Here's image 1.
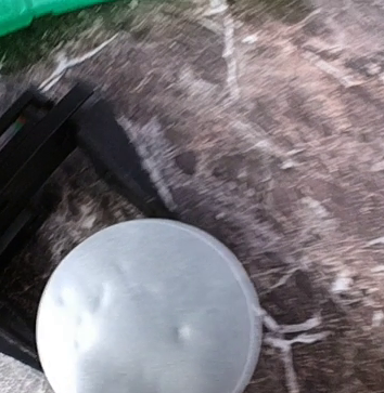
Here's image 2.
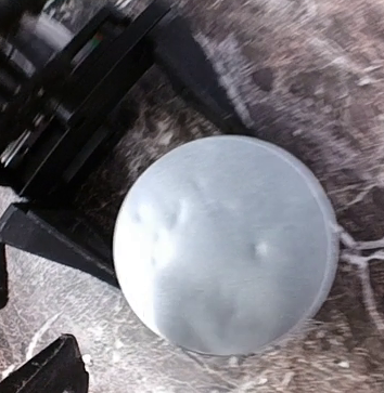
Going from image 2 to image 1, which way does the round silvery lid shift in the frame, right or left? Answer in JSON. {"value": "left"}
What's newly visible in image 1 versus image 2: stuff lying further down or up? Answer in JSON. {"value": "up"}
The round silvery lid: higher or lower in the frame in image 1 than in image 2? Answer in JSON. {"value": "lower"}
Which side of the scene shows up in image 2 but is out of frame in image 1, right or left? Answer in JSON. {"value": "left"}
